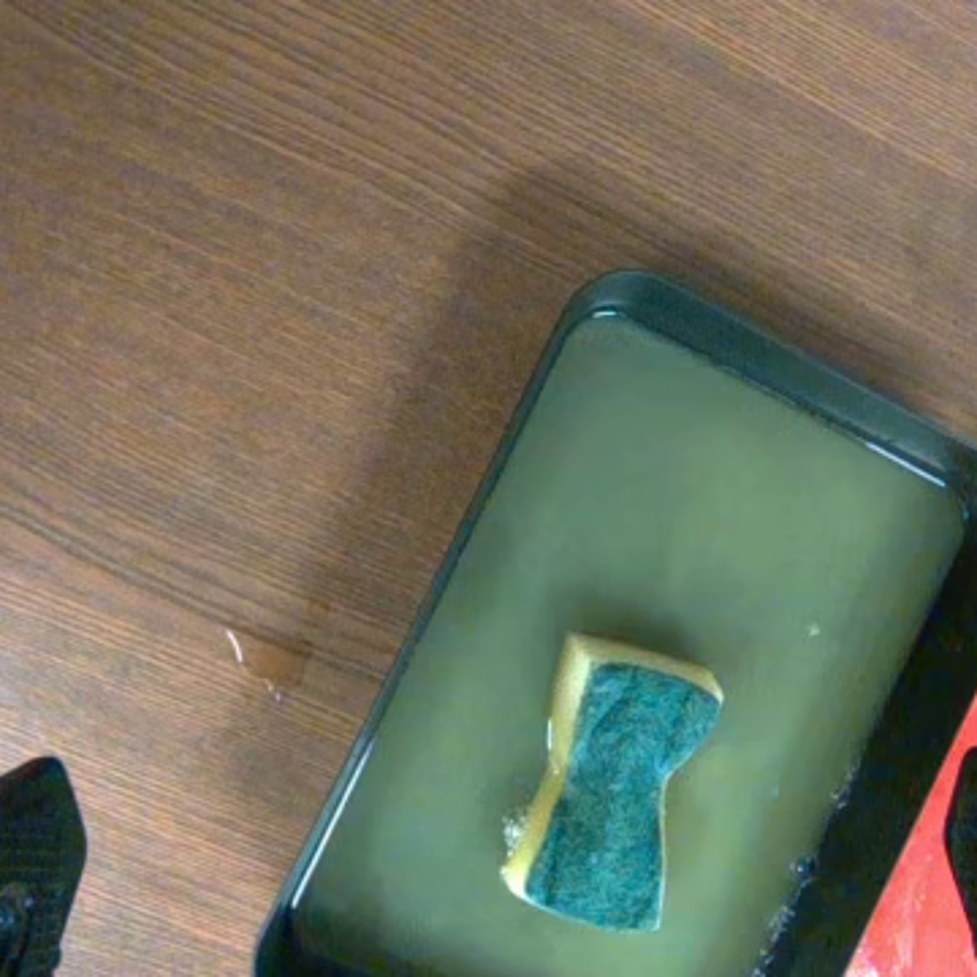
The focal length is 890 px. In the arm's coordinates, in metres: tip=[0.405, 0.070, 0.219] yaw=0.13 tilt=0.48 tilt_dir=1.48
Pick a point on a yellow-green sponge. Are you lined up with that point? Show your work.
Yellow-green sponge: pixel (636, 701)
Spot straight below the gripper: (447, 589)
Offset right in the picture: about 0.064 m
Offset up in the picture: about -0.036 m
Picture right, in the arm's axes = (cos(yaw), sin(yaw)) = (cos(0.13), sin(0.13)) = (0.992, 0.130)
Picture up, in the arm's axes = (-sin(yaw), cos(yaw)) = (-0.130, 0.992)
Move = offset right * picture right + offset up * picture up = 0.064 * (0.992, 0.130) + (-0.036) * (-0.130, 0.992) = (0.068, -0.027) m
Target = tip + move = (0.405, 0.070) + (0.068, -0.027) = (0.473, 0.043) m
Distance to move = sqrt(0.068^2 + (-0.027)^2) = 0.073 m
Lined up (within 0.02 m)? 0.073 >= 0.02, so no
